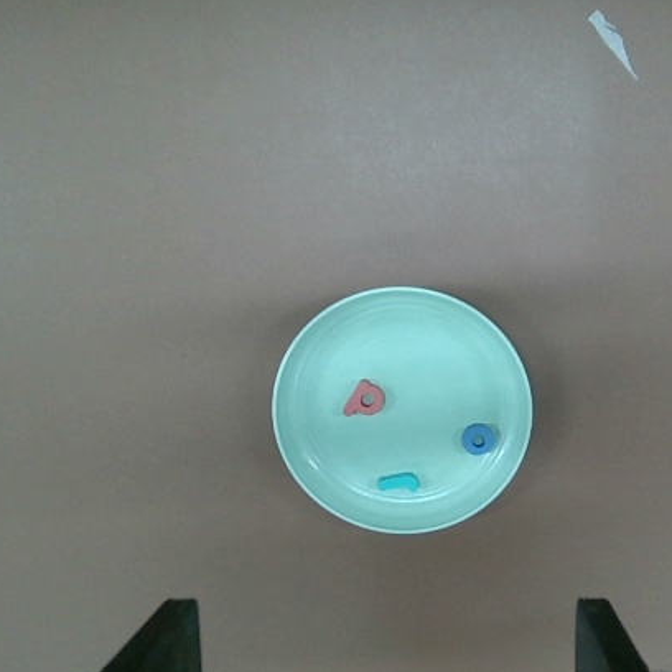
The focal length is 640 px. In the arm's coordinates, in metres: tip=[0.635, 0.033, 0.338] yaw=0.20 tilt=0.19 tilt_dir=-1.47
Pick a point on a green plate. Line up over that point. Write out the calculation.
Green plate: pixel (401, 406)
Spot straight below the gripper: (424, 330)
Gap right in the picture ≈ -0.020 m
Gap up in the picture ≈ -0.061 m
Picture right, in the arm's axes = (cos(yaw), sin(yaw)) = (cos(0.20), sin(0.20)) = (0.980, 0.199)
Picture up, in the arm's axes = (-sin(yaw), cos(yaw)) = (-0.199, 0.980)
Move = gap right × picture right + gap up × picture up = -0.020 × (0.980, 0.199) + (-0.061) × (-0.199, 0.980) = (-0.007, -0.064) m
New position = tip + move = (0.635, 0.033) + (-0.007, -0.064) = (0.628, -0.031) m
Length of the move = √((-0.007)² + (-0.064)²) = 0.064 m
Lined up before moving (within 0.02 m)? 0.064 ≥ 0.02, so no
